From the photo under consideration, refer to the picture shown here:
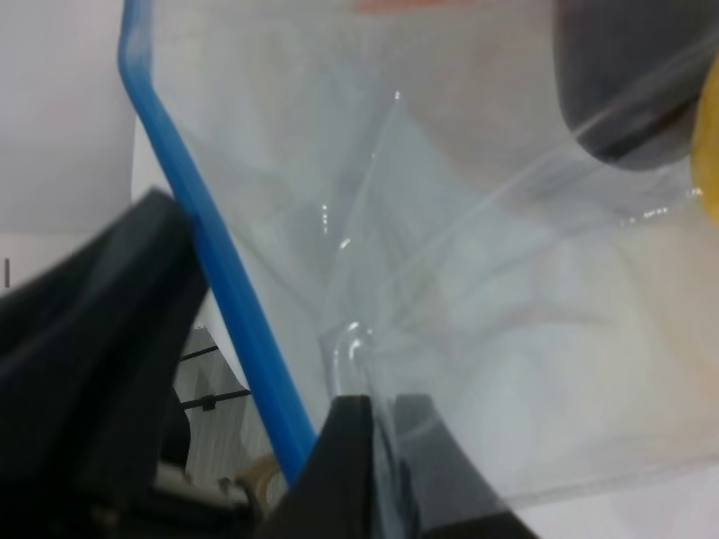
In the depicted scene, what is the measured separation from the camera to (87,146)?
970mm

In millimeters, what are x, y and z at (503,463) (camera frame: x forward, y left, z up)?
(314, -68, -88)

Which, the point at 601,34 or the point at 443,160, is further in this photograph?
the point at 443,160

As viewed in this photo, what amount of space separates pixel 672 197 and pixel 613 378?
0.244 feet

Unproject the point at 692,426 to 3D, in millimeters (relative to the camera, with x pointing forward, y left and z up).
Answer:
(249, -122, -56)

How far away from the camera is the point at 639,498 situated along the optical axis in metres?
0.265

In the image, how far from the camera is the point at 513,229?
31.0 centimetres

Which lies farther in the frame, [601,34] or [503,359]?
[503,359]

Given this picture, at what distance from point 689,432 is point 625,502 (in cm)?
4.1

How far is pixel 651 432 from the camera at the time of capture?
10.31 inches

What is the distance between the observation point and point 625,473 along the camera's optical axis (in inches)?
10.66

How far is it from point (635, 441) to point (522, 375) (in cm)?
5.5

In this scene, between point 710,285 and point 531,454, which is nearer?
point 710,285

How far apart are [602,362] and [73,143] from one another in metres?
0.870

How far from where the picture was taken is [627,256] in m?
0.268

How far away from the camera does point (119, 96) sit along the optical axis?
91.4 cm

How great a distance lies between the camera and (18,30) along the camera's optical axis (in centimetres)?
78.8

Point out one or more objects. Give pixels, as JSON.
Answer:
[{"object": "zip strip", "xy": [214, 247]}]
